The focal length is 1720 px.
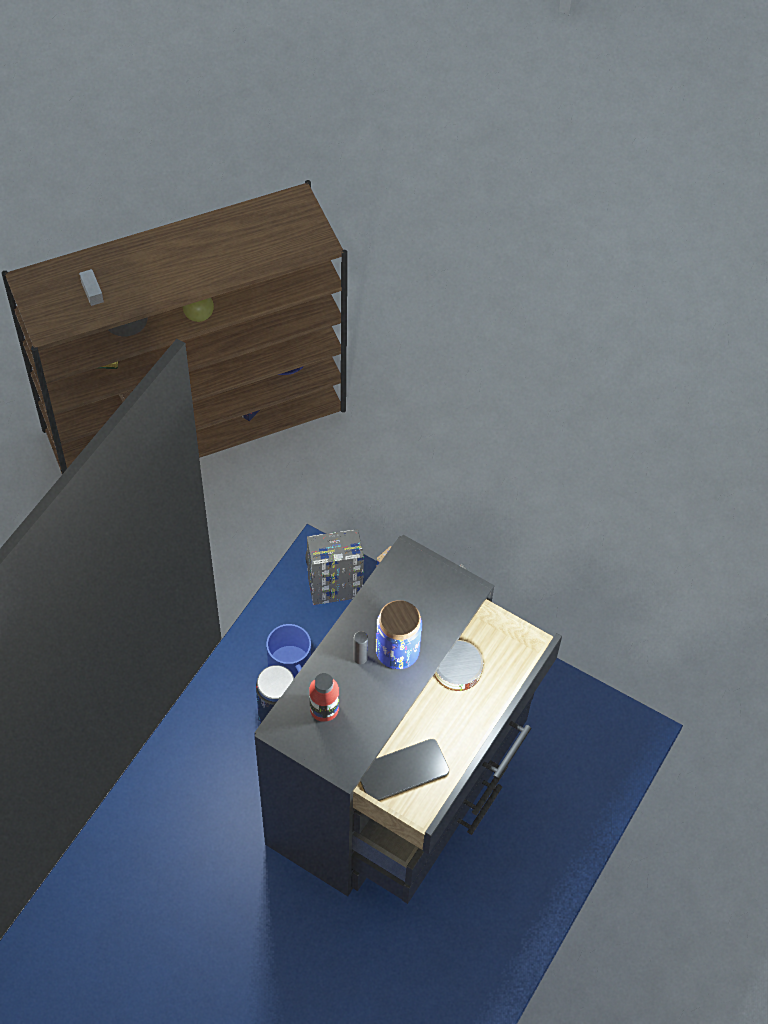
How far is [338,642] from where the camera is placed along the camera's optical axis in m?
2.893

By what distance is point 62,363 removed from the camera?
4148 millimetres

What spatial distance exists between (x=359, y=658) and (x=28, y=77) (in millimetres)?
3180

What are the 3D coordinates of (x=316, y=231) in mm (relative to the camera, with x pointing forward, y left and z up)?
(4211, 165, 687)

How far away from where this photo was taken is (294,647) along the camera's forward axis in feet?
11.276

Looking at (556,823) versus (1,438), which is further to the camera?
(1,438)

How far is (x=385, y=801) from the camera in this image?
112.12 inches

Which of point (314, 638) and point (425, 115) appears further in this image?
point (425, 115)

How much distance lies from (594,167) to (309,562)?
7.554ft

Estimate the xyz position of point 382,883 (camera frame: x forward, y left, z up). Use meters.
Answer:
(3.059, 0.003, -0.661)

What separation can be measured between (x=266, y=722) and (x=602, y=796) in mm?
801

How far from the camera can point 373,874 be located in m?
3.050

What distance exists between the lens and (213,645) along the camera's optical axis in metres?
4.344

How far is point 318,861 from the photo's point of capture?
311.6cm

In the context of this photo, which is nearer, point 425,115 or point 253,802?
point 253,802

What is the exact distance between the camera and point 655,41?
5.533 metres

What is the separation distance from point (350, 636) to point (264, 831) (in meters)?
0.490
